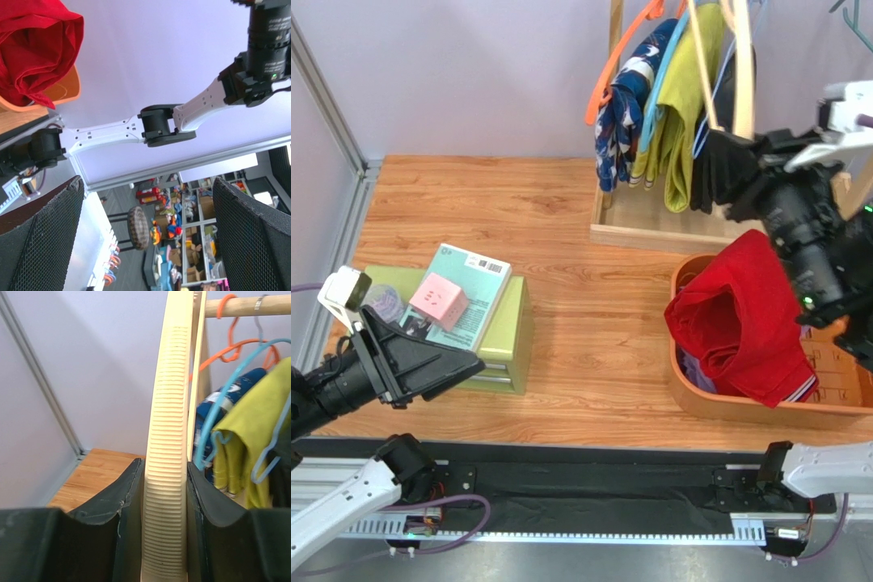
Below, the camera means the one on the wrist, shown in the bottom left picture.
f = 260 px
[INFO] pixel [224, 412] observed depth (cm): 48.6
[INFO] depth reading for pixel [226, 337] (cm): 61.2
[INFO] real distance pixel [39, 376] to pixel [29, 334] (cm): 14.1
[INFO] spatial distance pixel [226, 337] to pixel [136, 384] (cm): 30.9
